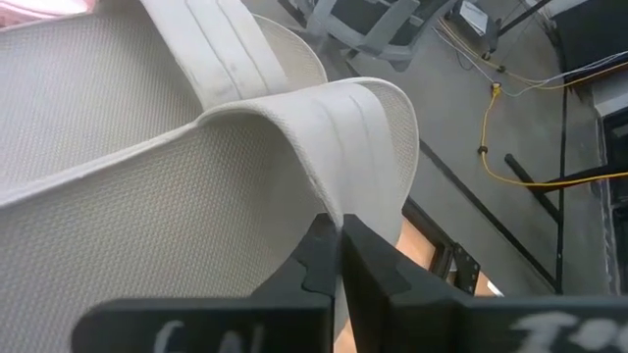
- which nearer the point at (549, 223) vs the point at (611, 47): point at (549, 223)
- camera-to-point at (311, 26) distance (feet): 4
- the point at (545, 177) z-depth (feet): 9
